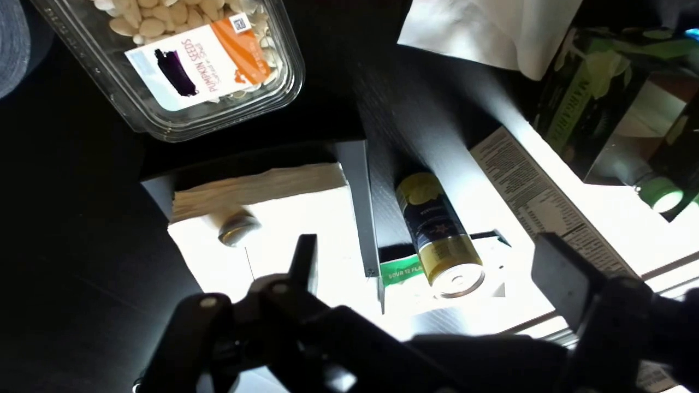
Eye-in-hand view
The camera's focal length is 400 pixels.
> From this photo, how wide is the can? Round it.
5 cm
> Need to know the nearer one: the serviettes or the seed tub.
the seed tub
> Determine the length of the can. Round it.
15 cm
